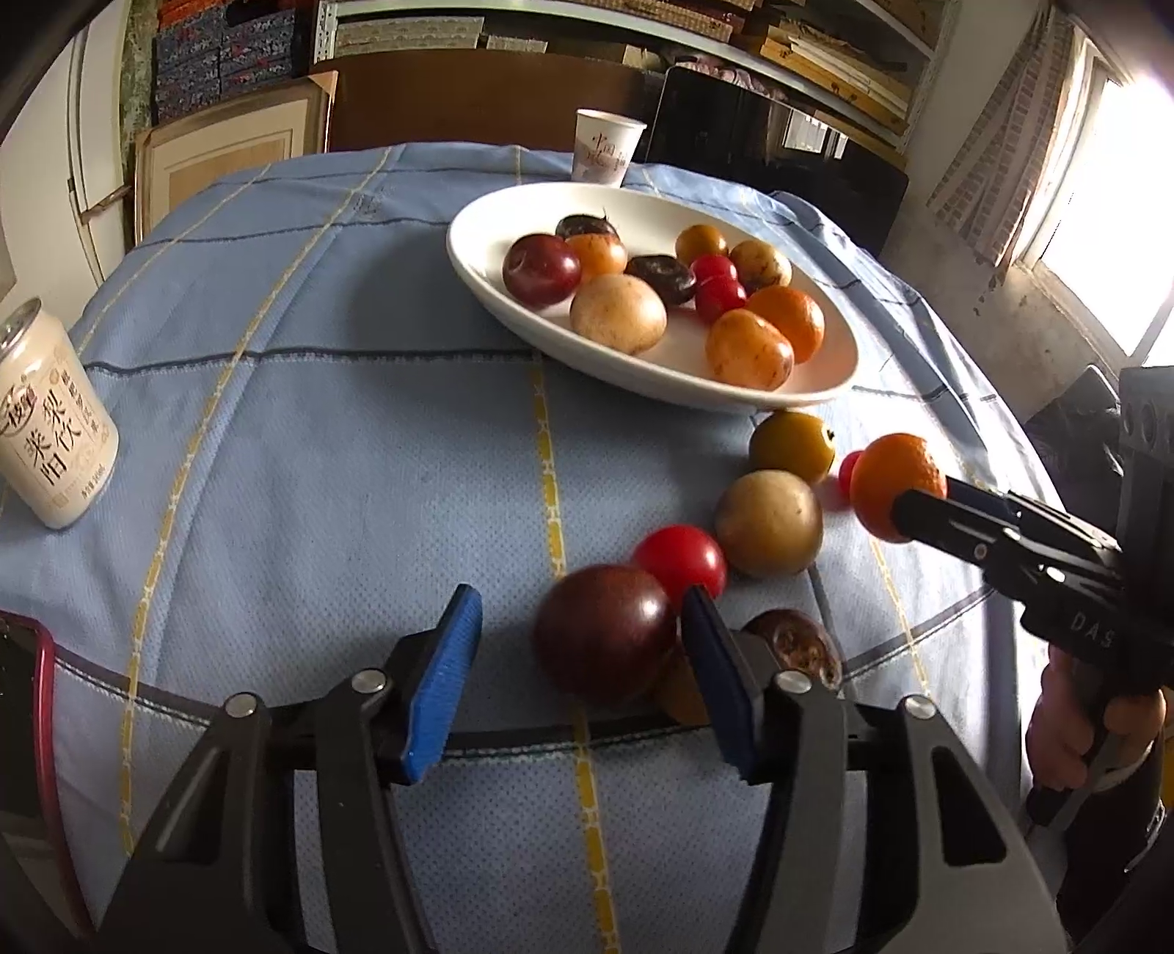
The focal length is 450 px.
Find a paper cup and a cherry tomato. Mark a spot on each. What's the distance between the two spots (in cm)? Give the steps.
Paper cup: pixel (605, 137), depth ≈ 34.6 cm
Cherry tomato: pixel (679, 555), depth ≈ 13.4 cm
Difference in the image plane ≈ 36.1 cm
Depth difference = 34.6 - 13.4 = 21.2 cm
Distance = sqrt(difference in the image plane^2 + depth difference^2) = sqrt(36.1^2 + 21.2^2) = 41.9 cm
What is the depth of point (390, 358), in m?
0.193
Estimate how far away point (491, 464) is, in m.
0.170
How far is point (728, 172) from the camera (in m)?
2.105
